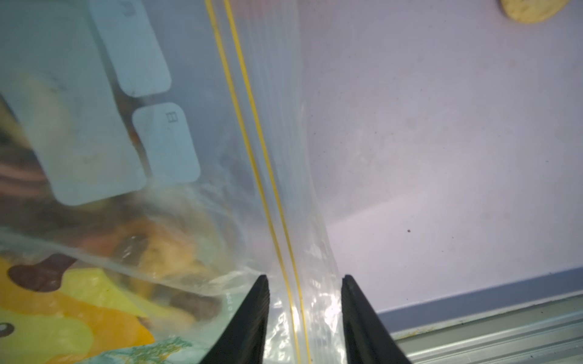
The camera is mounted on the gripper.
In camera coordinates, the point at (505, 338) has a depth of nineteen centimetres.
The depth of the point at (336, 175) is eleven centimetres.
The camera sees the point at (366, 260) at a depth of fourteen centimetres.
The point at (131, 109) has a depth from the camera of nine centimetres.
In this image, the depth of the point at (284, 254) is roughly twelve centimetres.
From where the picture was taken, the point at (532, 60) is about nine centimetres away.
